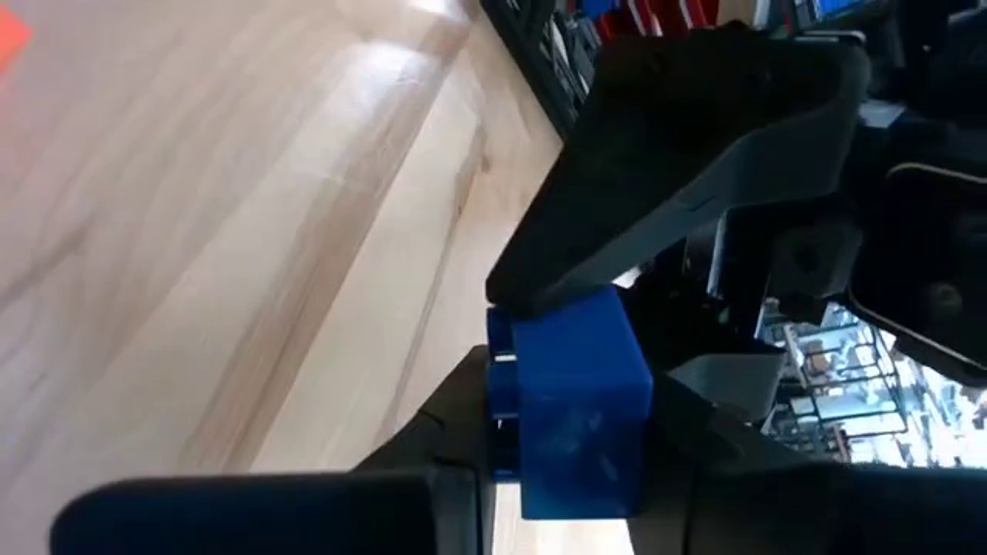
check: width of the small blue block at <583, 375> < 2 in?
Yes

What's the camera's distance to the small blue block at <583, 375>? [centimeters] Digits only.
7.4

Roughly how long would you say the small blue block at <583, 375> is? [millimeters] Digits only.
35

